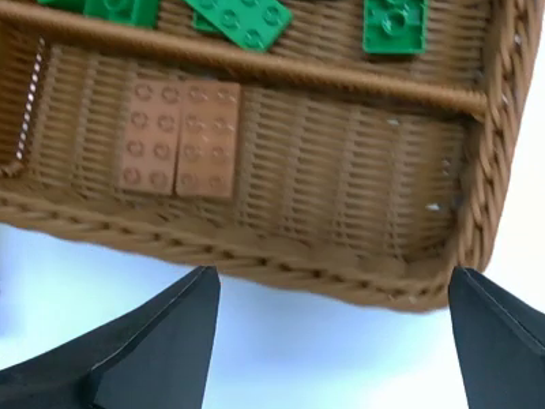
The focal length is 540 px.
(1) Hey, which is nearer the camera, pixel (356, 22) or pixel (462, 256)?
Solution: pixel (462, 256)
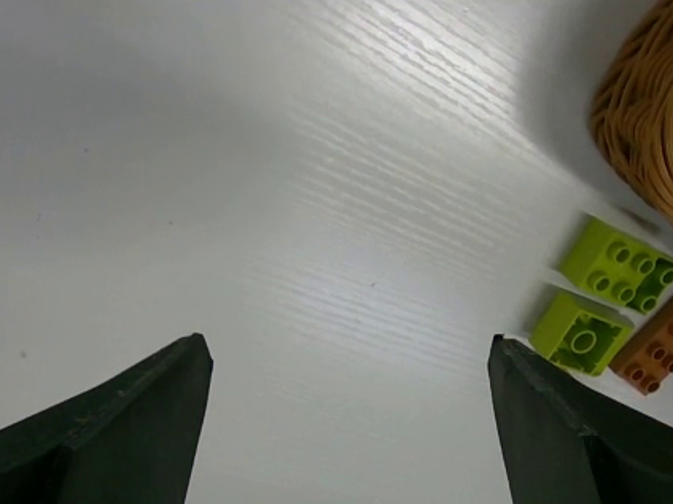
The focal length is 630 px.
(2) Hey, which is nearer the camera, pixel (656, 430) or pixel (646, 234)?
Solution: pixel (656, 430)
